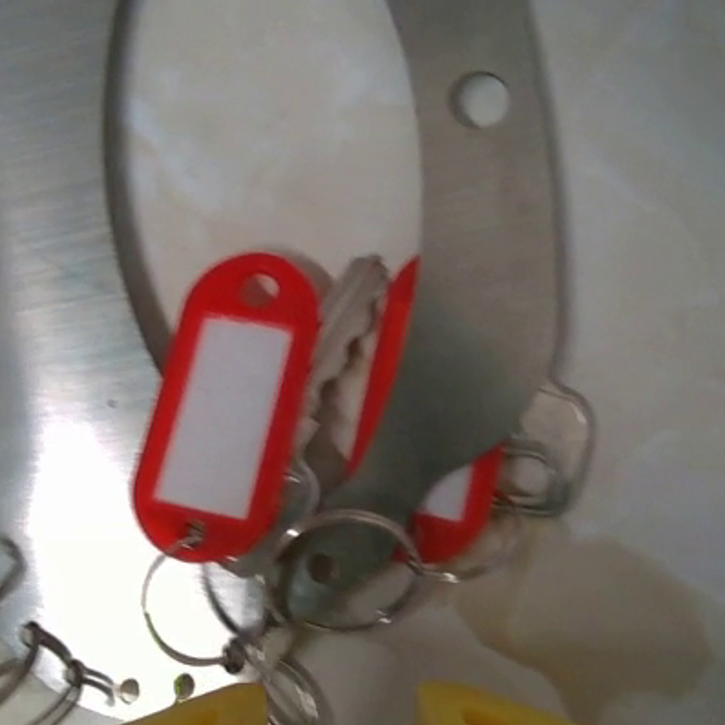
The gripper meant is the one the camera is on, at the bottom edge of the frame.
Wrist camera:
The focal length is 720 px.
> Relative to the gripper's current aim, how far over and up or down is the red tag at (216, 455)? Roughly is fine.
18 millimetres to the left, then 25 millimetres up
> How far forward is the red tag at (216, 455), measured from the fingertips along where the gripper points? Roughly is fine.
27 millimetres
